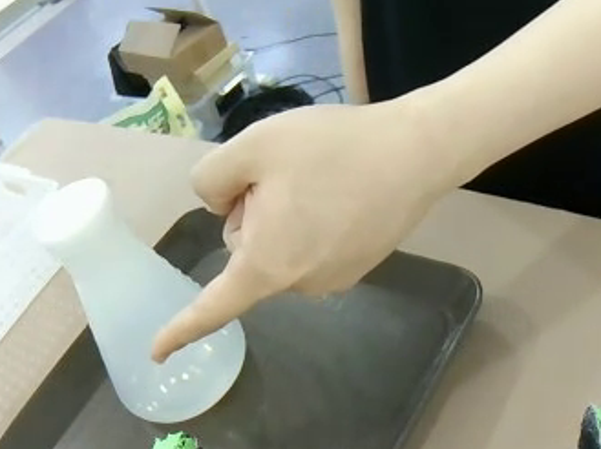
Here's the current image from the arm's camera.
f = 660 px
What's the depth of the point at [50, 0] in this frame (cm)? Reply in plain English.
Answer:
Roughly 454.5 cm from the viewpoint.
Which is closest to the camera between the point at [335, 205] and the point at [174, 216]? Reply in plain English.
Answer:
the point at [335, 205]
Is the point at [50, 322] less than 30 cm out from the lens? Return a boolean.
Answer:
false
